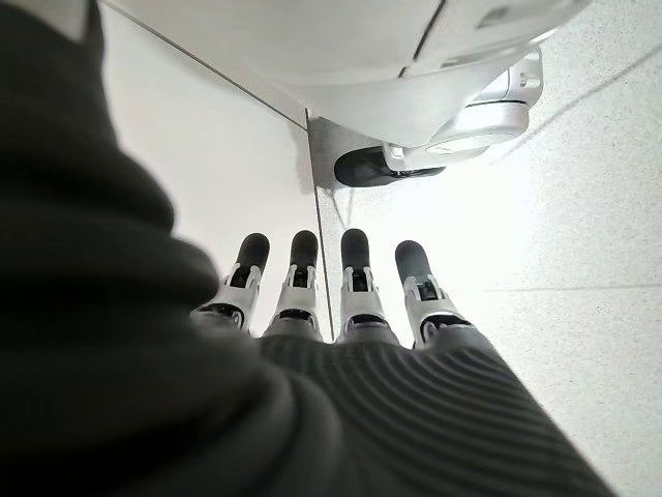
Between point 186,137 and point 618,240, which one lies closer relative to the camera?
point 186,137

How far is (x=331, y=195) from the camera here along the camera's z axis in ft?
1.84

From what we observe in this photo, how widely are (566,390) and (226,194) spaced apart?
0.61m

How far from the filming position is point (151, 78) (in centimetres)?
19.9

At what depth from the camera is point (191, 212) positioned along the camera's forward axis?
0.760 ft

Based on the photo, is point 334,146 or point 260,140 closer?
point 260,140

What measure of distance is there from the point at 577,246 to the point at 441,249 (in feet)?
0.63

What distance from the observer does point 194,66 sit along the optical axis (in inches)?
9.43

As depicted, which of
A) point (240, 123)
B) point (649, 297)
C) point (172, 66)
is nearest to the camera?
point (172, 66)

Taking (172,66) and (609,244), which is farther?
(609,244)

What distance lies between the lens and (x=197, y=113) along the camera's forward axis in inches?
9.41

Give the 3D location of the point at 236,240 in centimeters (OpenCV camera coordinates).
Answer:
(-6.4, -1.0, 28.6)

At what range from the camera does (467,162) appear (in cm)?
49.5

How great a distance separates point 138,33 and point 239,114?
11.6cm

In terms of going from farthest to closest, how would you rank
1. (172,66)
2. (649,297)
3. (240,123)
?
1. (649,297)
2. (240,123)
3. (172,66)

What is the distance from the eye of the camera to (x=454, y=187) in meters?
0.51

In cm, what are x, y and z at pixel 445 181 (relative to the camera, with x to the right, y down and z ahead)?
(23.1, -11.4, 50.8)

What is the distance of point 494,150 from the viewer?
481 millimetres

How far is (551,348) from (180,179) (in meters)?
0.59

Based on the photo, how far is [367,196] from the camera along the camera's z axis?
545 mm

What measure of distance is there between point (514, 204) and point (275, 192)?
0.38 meters

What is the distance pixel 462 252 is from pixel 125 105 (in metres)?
0.51

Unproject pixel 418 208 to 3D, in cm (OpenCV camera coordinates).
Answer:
(19.4, -7.2, 52.6)
